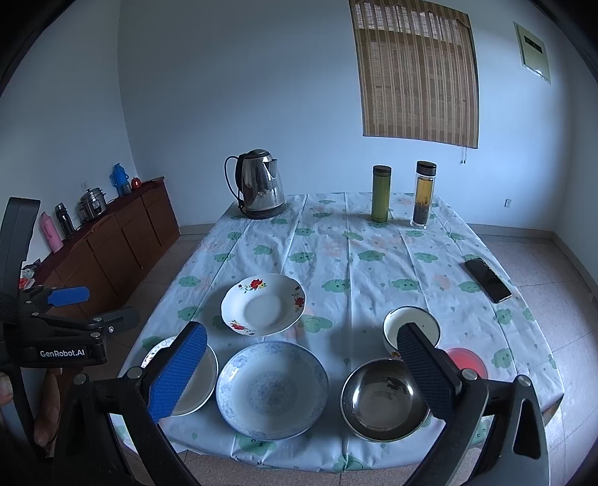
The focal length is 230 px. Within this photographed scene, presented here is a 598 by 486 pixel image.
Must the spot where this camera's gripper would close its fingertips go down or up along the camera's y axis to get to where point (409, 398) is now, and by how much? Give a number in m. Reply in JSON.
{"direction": "down", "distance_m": 0.163}

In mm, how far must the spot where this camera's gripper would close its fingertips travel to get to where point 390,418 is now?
253

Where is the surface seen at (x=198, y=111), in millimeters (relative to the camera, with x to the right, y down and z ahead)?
(-997, -1406, 1731)

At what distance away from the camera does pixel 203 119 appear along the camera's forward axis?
1778 mm

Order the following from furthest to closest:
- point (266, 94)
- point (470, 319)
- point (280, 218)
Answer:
point (266, 94) → point (280, 218) → point (470, 319)

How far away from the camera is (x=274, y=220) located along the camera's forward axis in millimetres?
810

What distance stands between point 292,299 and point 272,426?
26.3 cm

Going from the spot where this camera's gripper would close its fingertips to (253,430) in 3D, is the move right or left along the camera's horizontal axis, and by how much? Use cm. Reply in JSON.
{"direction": "left", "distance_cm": 7.0}

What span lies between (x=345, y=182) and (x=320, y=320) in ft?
5.940

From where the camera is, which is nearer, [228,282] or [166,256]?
[228,282]

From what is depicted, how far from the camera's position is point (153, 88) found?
1544 mm

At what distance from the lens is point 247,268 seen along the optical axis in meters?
0.599

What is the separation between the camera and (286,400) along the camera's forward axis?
0.308 meters

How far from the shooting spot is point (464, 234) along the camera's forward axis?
63.4cm

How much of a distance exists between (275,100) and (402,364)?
6.764 ft

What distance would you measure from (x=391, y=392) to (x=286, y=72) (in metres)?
2.144

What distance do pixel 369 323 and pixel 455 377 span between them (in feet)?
1.228

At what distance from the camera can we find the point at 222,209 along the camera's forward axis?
7.725ft

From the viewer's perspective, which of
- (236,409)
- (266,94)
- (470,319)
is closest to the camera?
(236,409)

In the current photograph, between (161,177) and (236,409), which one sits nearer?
(236,409)

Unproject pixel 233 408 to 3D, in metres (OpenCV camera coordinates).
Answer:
(-0.106, 0.235, 0.290)

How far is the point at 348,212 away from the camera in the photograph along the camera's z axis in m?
0.812

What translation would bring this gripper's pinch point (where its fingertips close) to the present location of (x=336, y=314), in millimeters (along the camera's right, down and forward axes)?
(68, 78, 318)

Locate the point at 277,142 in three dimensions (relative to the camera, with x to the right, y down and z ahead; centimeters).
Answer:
(-21.1, -102.6, 187.5)

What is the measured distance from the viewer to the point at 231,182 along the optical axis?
7.112 feet

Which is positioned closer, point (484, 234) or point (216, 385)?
point (216, 385)

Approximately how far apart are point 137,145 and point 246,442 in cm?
295.8
